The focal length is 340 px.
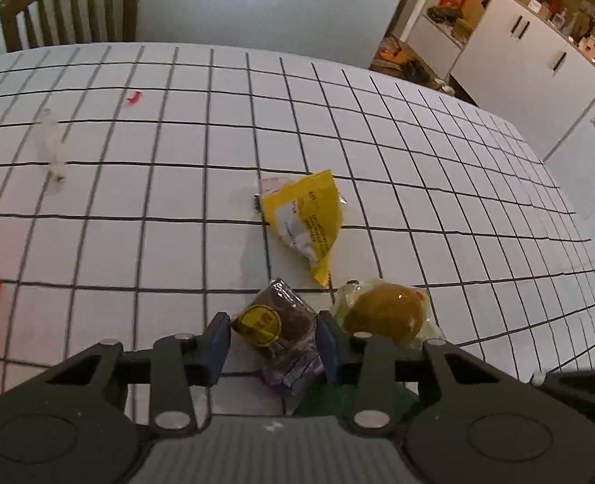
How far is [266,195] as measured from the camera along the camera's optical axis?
219mm

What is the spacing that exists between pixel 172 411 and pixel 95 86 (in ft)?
0.978

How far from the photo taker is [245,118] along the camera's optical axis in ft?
0.885

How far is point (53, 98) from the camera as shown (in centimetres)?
22.3

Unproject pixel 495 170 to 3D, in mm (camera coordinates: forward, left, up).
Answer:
(359, -244, 85)

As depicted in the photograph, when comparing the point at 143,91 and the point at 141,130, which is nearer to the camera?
the point at 141,130

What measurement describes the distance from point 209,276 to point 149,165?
0.310ft

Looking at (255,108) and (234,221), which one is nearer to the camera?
(234,221)

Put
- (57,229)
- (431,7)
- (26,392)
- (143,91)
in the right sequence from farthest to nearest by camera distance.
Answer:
(431,7) > (143,91) > (57,229) > (26,392)

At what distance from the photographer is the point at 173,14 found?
2.540 feet

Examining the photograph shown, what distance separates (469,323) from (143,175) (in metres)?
0.257

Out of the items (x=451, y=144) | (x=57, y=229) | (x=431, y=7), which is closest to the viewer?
(x=57, y=229)

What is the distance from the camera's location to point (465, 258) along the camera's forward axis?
260mm

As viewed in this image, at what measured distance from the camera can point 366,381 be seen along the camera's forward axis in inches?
3.02

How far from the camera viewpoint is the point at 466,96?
79.43 inches

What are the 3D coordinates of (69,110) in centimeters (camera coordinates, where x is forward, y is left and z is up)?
(22.2, 18.9, 11.1)

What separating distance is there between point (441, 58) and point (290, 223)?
2630 millimetres

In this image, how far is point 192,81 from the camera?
0.915ft

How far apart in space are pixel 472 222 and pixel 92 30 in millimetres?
949

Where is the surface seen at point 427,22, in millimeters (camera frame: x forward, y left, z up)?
(2164, -1078, 1748)

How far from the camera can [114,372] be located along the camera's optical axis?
75 millimetres

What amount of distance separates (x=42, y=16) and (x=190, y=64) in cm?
57.3

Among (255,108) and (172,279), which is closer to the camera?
(172,279)
